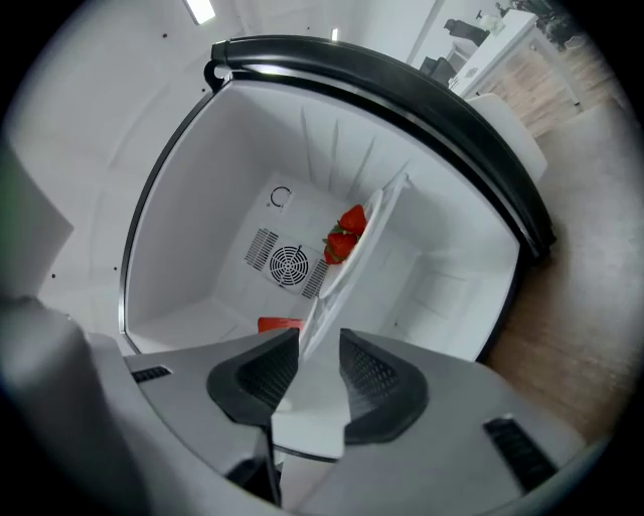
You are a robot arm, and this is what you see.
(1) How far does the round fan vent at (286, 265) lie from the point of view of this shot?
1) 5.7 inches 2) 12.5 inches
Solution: 2
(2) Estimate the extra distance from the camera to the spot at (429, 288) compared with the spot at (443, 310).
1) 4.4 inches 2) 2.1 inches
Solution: 2
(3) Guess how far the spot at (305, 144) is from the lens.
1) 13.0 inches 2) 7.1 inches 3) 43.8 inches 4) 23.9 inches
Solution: 2
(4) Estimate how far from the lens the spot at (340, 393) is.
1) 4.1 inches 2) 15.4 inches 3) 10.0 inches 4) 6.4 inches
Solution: 3
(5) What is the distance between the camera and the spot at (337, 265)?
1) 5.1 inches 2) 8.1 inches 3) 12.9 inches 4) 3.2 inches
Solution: 2
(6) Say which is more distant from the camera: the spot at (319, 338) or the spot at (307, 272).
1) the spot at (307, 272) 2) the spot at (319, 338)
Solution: 1
